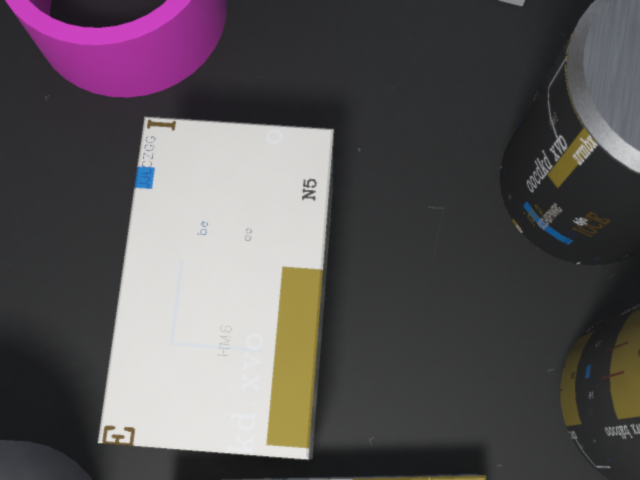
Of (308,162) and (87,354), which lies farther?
(87,354)

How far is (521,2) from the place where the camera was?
373 millimetres

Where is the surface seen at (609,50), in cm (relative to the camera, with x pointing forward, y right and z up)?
(24.8, 9.0, 5.9)

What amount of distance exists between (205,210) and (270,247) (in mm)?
26

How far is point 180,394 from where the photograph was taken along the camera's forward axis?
0.259 m

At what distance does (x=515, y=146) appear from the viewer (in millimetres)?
321

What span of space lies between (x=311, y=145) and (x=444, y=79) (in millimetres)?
112

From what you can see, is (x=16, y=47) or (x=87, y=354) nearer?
(x=87, y=354)

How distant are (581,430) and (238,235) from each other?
0.149 meters

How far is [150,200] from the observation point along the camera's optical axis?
0.908ft

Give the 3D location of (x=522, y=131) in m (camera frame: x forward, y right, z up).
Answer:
(0.310, 0.078, 0.042)

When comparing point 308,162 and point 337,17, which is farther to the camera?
point 337,17

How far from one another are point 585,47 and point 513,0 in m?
0.135

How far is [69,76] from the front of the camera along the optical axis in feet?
1.179

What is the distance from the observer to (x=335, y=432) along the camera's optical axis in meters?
0.326

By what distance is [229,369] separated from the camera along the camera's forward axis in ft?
0.857

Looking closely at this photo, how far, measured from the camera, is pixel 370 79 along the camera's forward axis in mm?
367

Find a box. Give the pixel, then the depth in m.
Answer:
(222, 290), 0.268 m
